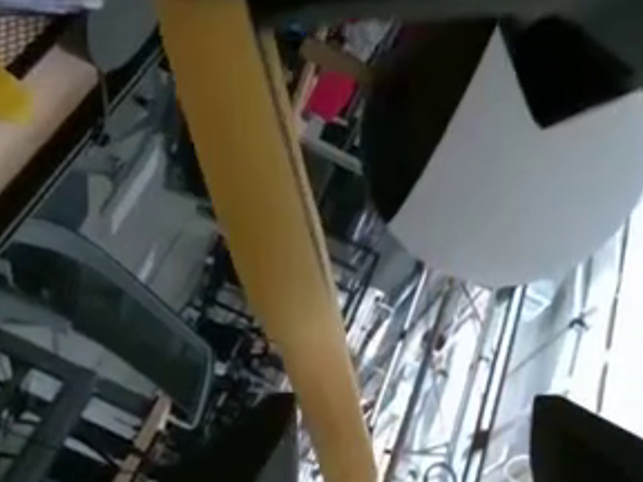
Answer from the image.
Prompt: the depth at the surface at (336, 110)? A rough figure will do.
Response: The surface at (336, 110) sits about 297 centimeters away.

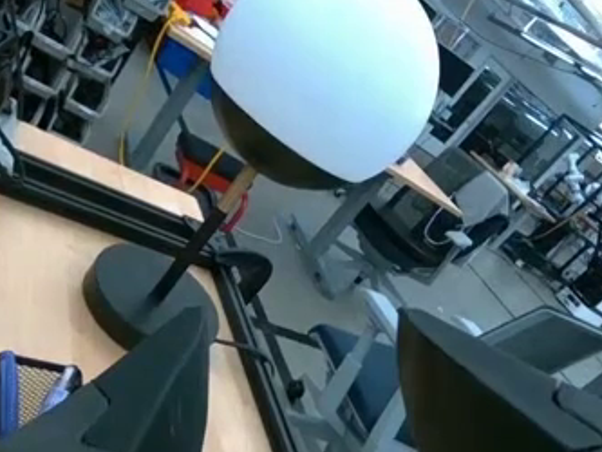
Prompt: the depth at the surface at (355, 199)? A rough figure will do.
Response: The surface at (355, 199) sits about 332 centimeters away.

